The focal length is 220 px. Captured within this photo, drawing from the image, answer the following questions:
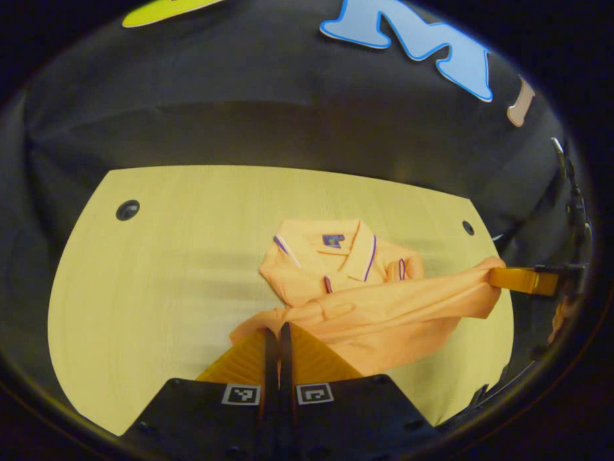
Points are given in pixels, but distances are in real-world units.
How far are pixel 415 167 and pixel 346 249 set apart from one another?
0.342 m

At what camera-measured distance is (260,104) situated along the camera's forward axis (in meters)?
0.330

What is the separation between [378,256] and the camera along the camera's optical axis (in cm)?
38.1

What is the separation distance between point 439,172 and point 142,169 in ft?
2.719

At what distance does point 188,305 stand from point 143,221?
0.227m

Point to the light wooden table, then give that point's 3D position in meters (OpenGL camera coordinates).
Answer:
[158, 290], at (-0.240, -0.113, -0.272)

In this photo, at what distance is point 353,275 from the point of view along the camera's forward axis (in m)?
0.351

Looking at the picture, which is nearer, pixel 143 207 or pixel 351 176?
pixel 143 207

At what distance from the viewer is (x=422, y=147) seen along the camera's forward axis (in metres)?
0.427

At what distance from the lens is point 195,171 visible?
44.6 centimetres

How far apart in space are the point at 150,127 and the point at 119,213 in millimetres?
232

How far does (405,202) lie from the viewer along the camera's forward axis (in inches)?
20.43

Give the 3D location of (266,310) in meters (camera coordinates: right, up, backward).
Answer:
(-0.059, -0.139, -0.297)

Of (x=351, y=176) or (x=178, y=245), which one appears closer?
(x=178, y=245)

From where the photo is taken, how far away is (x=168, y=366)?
0.201 m

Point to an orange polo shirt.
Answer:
(356, 310)

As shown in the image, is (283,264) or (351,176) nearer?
(283,264)

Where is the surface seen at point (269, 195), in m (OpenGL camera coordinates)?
(-0.078, 0.086, -0.444)

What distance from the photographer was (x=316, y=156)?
0.467 meters
